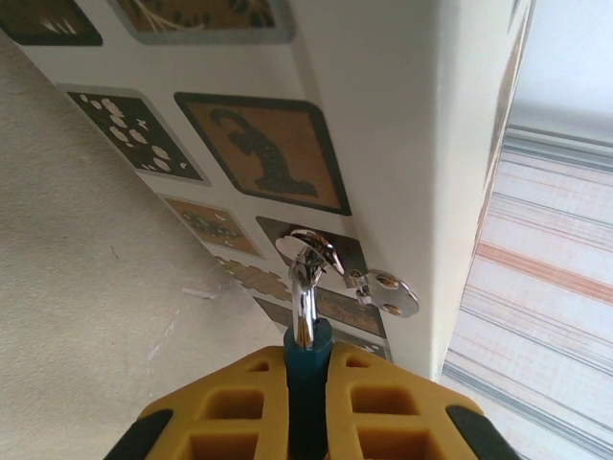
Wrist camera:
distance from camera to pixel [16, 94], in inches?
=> About 3.7 inches from the camera.
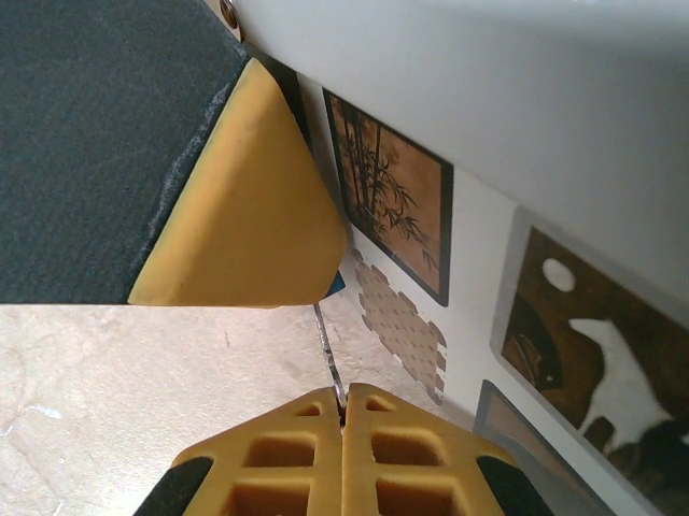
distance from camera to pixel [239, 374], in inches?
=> About 6.8 inches from the camera.
